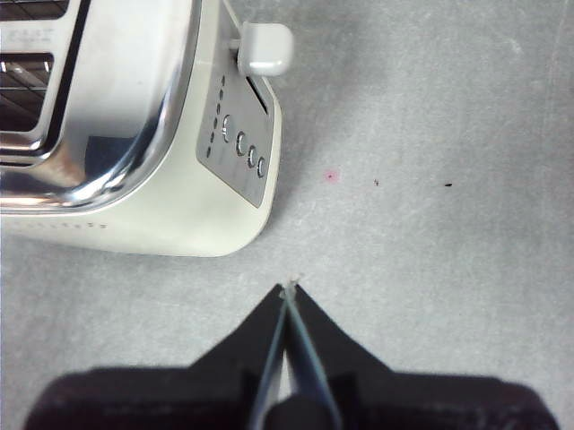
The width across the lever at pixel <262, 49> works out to 2.9 centimeters.
